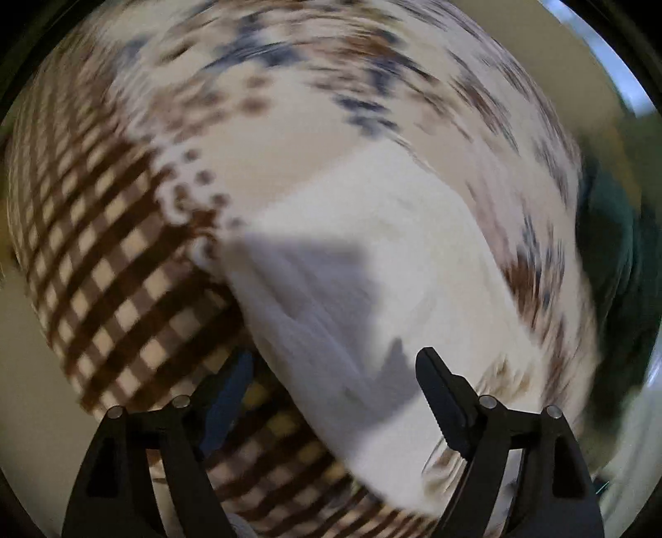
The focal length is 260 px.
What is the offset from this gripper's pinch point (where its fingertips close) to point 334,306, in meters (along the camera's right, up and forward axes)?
(0.001, 0.019, 0.023)

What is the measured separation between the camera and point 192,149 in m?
0.14

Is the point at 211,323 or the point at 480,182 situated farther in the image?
the point at 480,182

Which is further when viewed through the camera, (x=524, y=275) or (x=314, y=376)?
(x=524, y=275)

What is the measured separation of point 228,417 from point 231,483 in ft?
0.37

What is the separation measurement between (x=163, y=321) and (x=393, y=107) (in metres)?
0.27

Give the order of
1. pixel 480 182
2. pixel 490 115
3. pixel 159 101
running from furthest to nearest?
pixel 490 115, pixel 480 182, pixel 159 101

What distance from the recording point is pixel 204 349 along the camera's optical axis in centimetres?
13.2

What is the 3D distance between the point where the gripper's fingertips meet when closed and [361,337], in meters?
0.03

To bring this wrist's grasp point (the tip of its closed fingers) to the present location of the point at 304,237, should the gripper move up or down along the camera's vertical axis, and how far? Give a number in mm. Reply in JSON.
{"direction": "up", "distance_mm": 61}

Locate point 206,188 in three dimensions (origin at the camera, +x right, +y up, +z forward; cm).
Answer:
(-8.1, 5.8, 13.9)

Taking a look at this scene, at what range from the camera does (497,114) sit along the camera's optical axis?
31.7 centimetres

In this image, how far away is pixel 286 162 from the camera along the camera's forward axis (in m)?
0.16

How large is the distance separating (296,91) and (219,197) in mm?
120

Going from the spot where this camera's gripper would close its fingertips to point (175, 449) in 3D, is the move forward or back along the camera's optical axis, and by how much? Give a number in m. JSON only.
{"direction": "back", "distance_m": 0.085}

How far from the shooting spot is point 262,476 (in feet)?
0.44

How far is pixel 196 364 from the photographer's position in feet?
0.42

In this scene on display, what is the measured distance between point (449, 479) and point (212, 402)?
0.823 ft

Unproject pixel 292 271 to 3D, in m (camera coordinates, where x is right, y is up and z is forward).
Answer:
(-0.024, 0.005, 0.147)

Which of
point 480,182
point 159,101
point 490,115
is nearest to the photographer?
point 159,101

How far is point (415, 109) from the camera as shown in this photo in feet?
0.73

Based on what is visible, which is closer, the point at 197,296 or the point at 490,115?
the point at 197,296

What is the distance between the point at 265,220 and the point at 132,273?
93mm

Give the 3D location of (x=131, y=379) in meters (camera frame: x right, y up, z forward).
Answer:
(-0.127, -0.062, 0.112)

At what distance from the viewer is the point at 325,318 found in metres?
0.15

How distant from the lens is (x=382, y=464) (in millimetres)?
155

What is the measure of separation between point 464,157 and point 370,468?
1.063 feet
